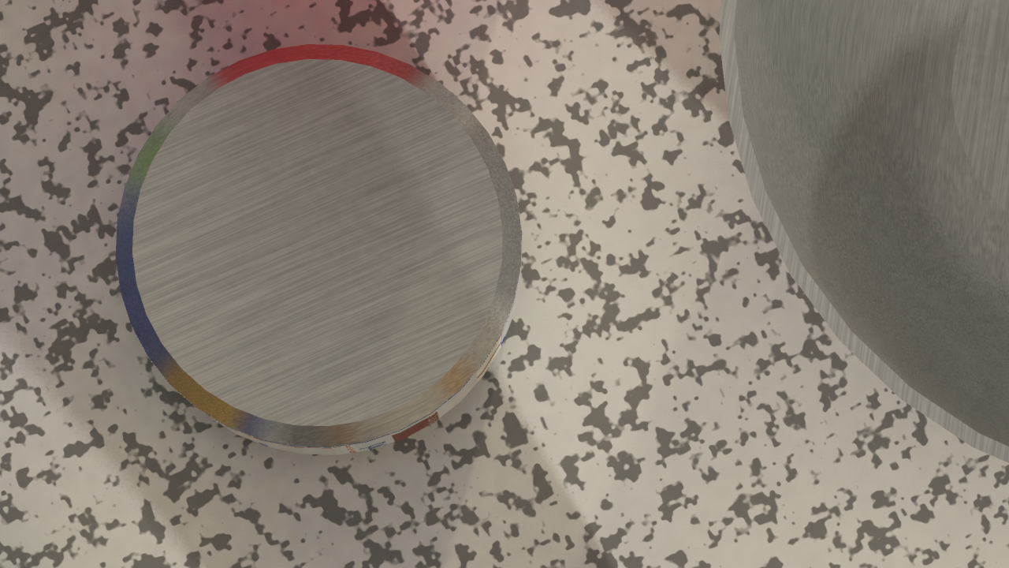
> What's the minimum gripper opening that fits around the can? In inches, please.
About 3.3 inches.
